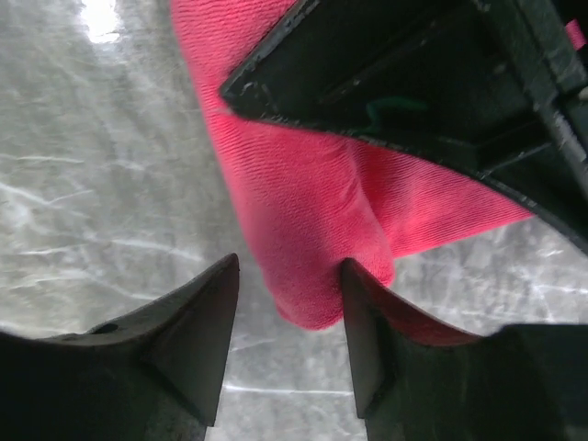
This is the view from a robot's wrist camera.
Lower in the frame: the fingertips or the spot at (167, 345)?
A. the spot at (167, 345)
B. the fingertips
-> A.
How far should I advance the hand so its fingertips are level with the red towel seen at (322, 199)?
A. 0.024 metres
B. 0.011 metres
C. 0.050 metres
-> B.
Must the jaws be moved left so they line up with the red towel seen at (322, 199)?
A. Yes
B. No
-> B.
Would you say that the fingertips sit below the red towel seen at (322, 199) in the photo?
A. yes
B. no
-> A.
